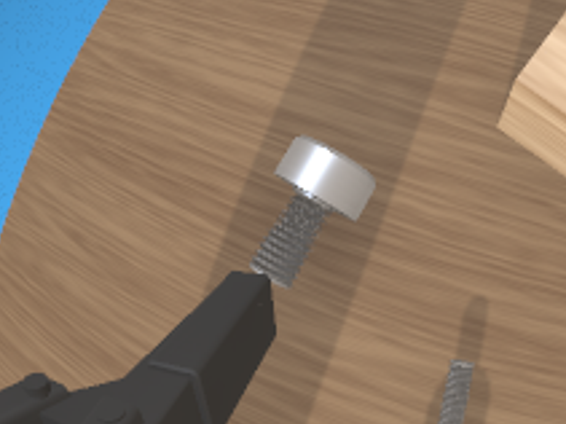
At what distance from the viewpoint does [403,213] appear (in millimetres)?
157

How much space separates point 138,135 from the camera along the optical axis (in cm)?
19.5

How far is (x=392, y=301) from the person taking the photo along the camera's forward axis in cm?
15.4

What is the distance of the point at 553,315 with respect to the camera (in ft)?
0.447

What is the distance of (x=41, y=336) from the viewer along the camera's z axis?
19.6 centimetres

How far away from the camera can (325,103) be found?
172mm

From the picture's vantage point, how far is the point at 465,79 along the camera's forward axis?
0.157m

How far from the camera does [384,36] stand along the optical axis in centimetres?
16.9
